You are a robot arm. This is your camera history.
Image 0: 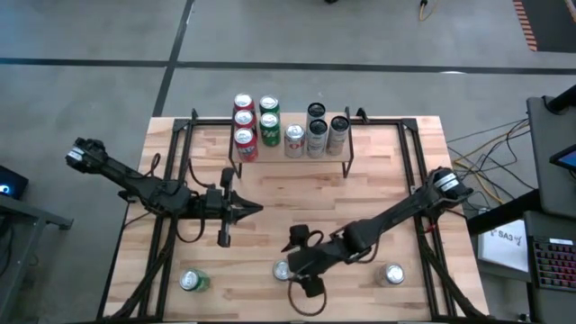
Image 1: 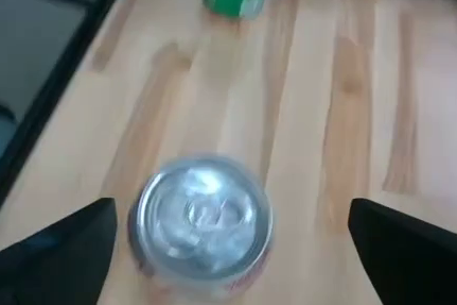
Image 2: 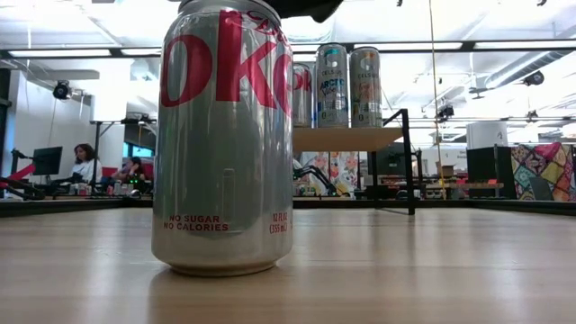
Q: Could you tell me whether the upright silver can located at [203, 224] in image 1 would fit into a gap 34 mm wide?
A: No
